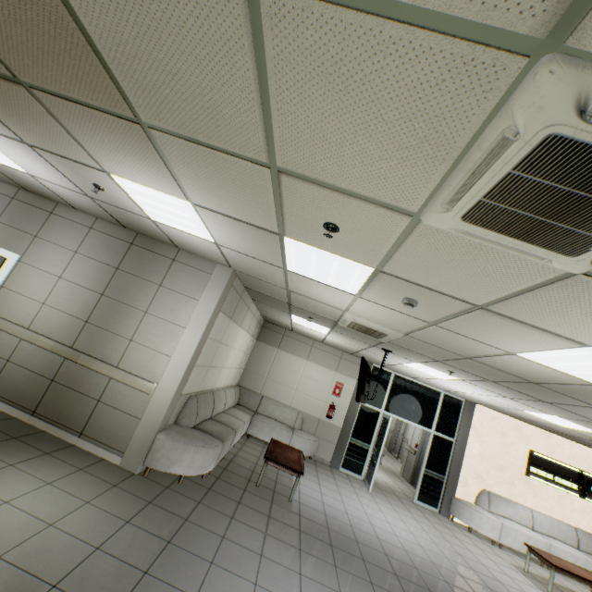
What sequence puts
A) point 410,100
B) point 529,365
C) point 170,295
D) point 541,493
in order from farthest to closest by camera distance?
1. point 541,493
2. point 170,295
3. point 529,365
4. point 410,100

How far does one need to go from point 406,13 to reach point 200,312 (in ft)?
14.5

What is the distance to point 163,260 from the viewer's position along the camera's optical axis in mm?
5031

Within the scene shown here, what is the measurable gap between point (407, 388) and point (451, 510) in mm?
3338

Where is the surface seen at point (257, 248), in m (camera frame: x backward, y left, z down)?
(-3.56, 0.46, -0.57)

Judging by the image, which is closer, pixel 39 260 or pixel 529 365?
pixel 529 365

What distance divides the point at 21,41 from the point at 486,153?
2.65 m

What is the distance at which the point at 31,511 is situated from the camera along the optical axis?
2826mm

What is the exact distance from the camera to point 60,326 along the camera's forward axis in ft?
15.6

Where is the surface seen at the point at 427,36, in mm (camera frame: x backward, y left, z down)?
(-996, -443, -873)

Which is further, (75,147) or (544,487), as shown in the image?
(544,487)

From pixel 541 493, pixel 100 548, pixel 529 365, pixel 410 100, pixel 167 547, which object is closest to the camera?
pixel 410 100

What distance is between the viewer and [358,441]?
8938 mm

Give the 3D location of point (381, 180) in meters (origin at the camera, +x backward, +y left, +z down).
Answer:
(-1.71, -0.49, -0.67)

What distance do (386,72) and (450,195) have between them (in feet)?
2.31

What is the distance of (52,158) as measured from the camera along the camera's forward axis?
11.0 feet

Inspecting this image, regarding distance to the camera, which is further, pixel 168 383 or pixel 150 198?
pixel 168 383

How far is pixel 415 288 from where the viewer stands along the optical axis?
291cm

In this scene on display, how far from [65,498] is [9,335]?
3.02 meters

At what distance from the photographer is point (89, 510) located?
313cm

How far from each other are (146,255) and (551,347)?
567 cm

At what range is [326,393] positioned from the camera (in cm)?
927

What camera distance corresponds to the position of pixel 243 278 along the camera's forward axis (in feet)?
17.5
